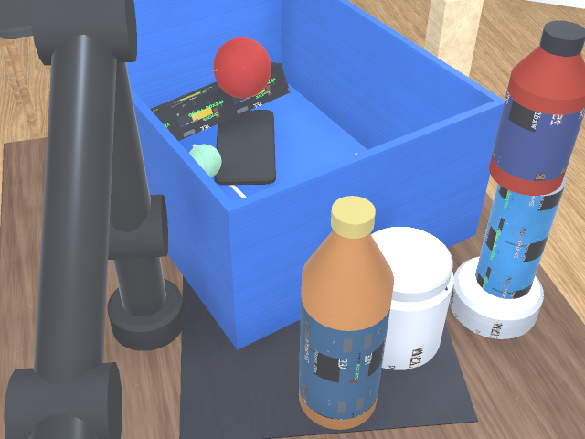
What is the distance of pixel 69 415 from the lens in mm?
409

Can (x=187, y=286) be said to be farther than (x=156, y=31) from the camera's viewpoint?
No

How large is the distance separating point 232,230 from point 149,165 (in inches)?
6.71

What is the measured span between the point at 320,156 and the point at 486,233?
293 mm

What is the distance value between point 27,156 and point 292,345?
0.440 m

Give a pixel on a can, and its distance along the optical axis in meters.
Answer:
(515, 241), 0.630 meters

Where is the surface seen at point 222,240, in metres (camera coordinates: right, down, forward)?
(-0.058, 0.017, 0.600)

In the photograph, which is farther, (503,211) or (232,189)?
(232,189)

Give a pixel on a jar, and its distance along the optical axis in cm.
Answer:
(415,294), 59.4 cm

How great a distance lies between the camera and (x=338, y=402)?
1.933 ft

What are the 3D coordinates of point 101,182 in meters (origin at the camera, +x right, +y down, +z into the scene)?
(-0.116, -0.023, 0.444)

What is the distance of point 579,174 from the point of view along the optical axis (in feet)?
7.287

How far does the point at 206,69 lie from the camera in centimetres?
96.0

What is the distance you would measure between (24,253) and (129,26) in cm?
39.5

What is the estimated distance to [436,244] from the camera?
0.633 metres

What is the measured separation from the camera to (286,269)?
2.124ft

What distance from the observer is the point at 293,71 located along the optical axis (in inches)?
39.46

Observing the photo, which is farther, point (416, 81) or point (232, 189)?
point (232, 189)

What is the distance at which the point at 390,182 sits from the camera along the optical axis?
0.659 m
